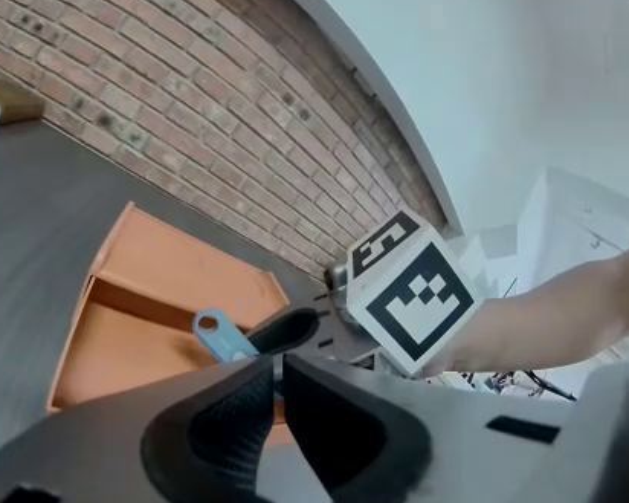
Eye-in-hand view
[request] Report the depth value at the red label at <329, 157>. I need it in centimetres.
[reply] I can't spot any red label.
[request] Camera-to-surface at <412, 350> range (centimetres)?
[reply] 12.7 centimetres.
